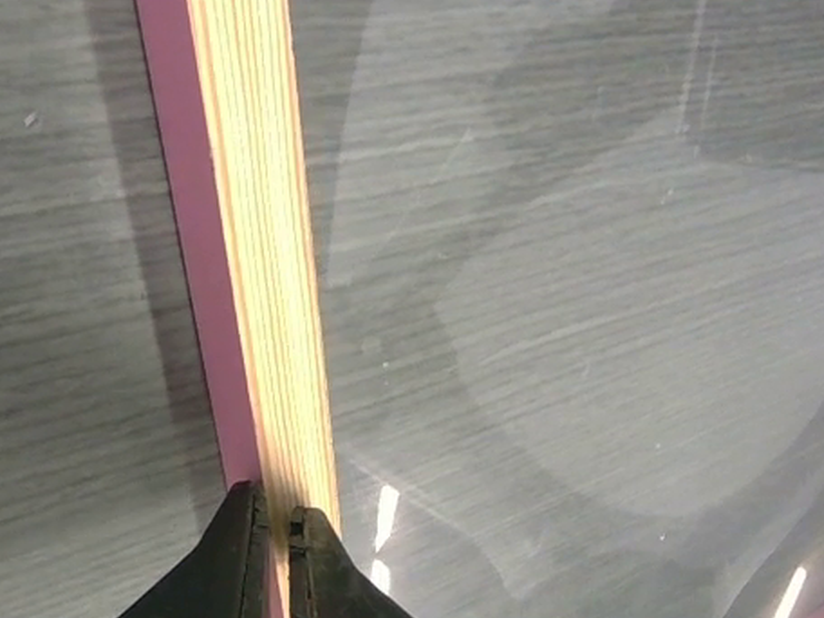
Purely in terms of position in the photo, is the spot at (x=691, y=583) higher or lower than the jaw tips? The spot at (x=691, y=583) is lower in the photo.
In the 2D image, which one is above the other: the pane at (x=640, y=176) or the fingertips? The pane at (x=640, y=176) appears above the fingertips in the 2D image.
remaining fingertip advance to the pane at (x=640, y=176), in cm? 8.6 cm forward.
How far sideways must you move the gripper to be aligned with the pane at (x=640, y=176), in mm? About 86 mm to the right.
